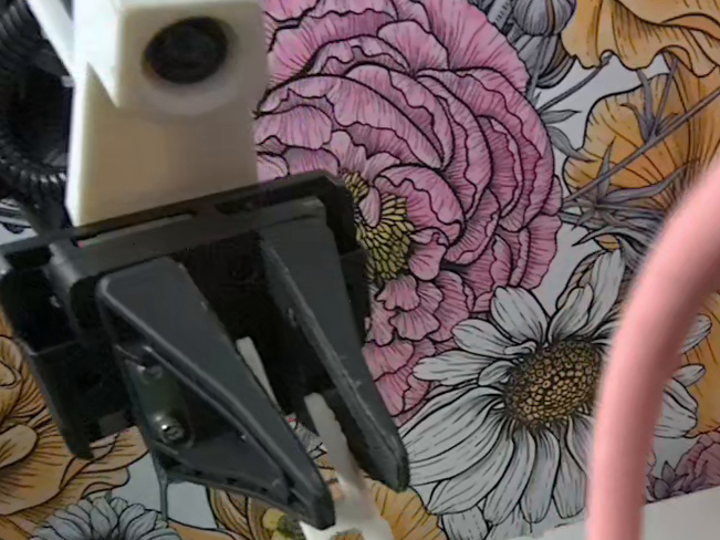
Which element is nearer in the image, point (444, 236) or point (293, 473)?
point (293, 473)

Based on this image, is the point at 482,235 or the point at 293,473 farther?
the point at 482,235

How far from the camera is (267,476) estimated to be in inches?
8.32

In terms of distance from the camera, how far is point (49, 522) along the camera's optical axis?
774 mm

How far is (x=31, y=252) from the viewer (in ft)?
0.806

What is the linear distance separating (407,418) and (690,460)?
307 mm

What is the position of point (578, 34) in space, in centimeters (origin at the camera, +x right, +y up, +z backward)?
(17.7, 17.6, -62.2)

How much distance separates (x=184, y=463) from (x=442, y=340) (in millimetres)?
474

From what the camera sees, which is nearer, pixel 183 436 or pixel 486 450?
pixel 183 436

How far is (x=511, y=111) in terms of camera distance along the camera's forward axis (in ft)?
2.109

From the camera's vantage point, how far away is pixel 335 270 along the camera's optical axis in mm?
242

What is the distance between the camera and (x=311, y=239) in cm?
24.7

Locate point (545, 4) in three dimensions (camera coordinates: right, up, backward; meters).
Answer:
(0.149, 0.192, -0.618)

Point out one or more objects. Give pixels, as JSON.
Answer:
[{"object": "white clothespin", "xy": [347, 494]}]

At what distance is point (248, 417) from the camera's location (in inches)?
8.11

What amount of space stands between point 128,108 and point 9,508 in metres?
0.666

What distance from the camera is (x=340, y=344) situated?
22.5 cm

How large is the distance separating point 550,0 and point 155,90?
0.487 metres
